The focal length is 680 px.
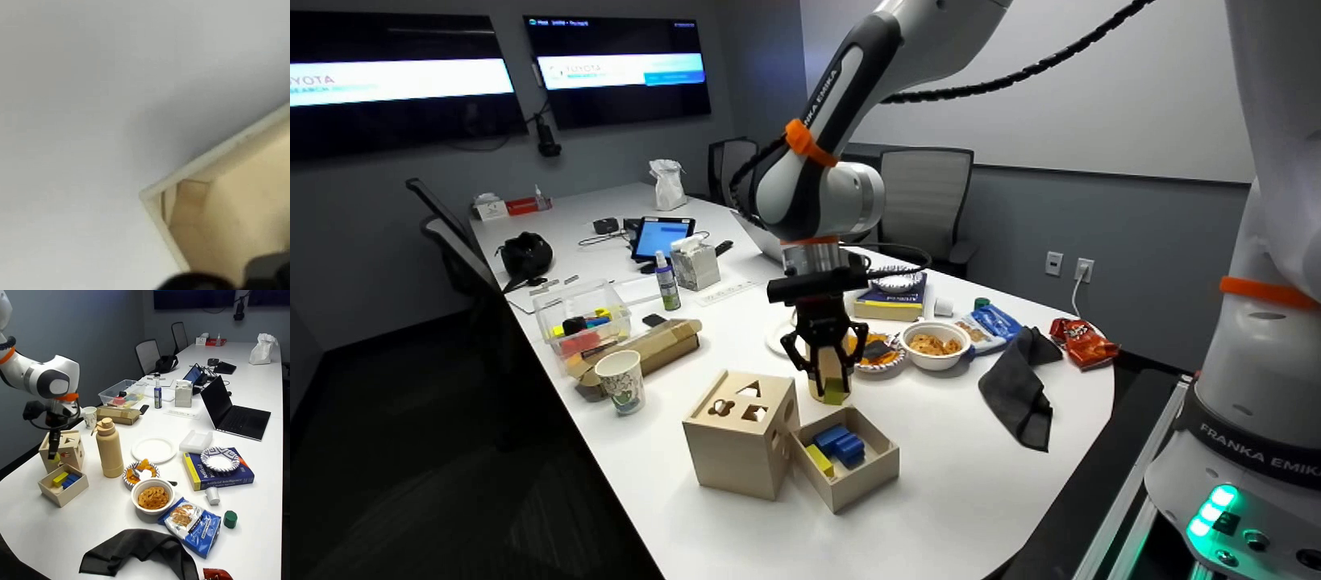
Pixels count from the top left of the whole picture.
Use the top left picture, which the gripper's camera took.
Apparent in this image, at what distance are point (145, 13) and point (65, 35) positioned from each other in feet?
0.146

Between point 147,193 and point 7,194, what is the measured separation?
11.8 centimetres

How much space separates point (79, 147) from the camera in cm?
37.1

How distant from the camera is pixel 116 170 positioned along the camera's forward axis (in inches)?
14.36

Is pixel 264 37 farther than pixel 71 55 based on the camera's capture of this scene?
No

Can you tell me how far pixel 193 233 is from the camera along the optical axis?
0.321 metres

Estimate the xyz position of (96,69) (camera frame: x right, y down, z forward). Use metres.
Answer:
(-0.025, -0.040, 0.372)

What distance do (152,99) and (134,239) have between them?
0.074 metres

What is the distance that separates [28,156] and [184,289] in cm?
27.1

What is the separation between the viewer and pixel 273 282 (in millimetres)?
122

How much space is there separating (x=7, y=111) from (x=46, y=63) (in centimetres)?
3.4

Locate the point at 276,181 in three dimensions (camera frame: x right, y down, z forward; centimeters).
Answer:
(6.5, 1.8, 33.1)

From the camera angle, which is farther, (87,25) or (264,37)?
(87,25)

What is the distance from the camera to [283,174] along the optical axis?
0.331 metres

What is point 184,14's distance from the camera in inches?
14.20

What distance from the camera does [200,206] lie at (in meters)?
0.335

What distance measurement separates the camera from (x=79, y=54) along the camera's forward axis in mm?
375

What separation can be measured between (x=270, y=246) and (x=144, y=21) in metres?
0.136

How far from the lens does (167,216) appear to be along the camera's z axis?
11.18 inches

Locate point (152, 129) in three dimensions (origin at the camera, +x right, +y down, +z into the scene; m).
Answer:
(0.005, -0.008, 0.361)
